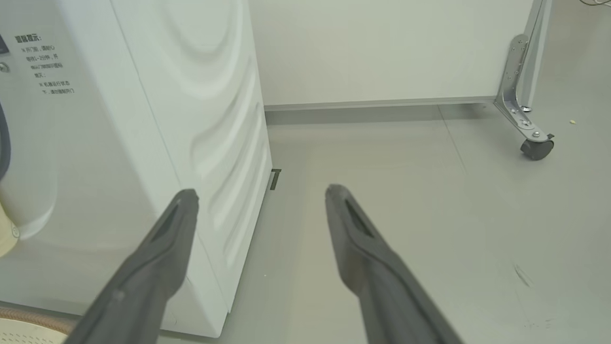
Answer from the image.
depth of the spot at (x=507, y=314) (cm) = 53.7
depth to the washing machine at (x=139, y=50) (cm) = 26.8
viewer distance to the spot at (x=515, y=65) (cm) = 86.0
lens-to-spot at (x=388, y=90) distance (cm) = 91.1
